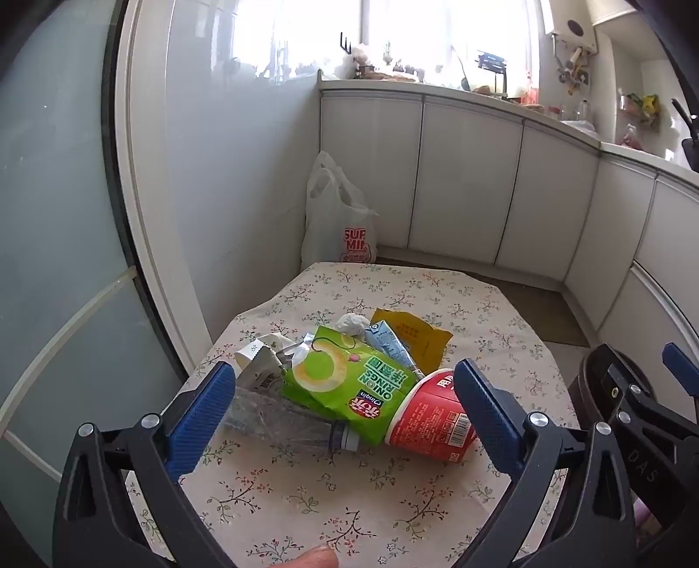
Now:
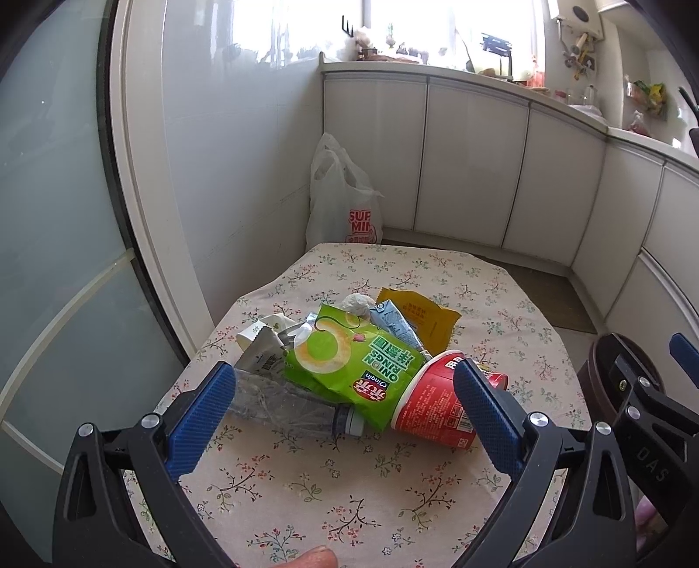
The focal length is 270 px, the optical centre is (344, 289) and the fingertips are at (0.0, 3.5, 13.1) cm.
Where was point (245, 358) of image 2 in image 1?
[244, 377]
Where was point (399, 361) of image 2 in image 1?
[393, 380]
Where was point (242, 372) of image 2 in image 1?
[241, 390]
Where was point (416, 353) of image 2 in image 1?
[409, 372]
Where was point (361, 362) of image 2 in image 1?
[356, 381]
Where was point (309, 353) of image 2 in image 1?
[306, 373]
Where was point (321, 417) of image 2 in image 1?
[318, 433]
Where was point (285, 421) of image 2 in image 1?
[283, 437]
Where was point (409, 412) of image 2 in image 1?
[402, 428]
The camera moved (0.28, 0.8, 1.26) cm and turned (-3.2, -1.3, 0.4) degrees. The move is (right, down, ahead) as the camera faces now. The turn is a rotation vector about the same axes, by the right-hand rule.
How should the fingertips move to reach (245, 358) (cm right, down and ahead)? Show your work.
Match in image 1: (244, 377)
Lens distortion: small
Corrected for the turn = (244, 377) rotated by (3.2, 1.3, -0.4) degrees = (253, 361)
Parallax in x = 253 - 245 = 8 px, too small to triangulate
Depth by eye ≈ 29.9 cm
Right of the camera ≈ -11.7 cm
Down from the camera ≈ 8.3 cm
From the fingertips = (right, down, depth) - fingertips = (-11.7, 8.3, 29.9) - (0.0, 3.5, 13.1) = (-11.7, 4.8, 16.8) cm
Between the fingers? no
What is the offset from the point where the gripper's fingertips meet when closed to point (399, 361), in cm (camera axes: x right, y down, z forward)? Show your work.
Match in image 1: (393, 380)
Lens distortion: small
Corrected for the turn = (393, 380) rotated by (3.2, 1.3, -0.4) degrees = (399, 363)
Parallax in y = 363 - 361 = 2 px, too small to triangulate
Depth by eye ≈ 28.0 cm
Right of the camera ≈ 6.0 cm
Down from the camera ≈ 7.8 cm
From the fingertips = (right, down, depth) - fingertips = (6.0, 7.8, 28.0) - (0.0, 3.5, 13.1) = (6.0, 4.3, 14.9) cm
Between the fingers? no
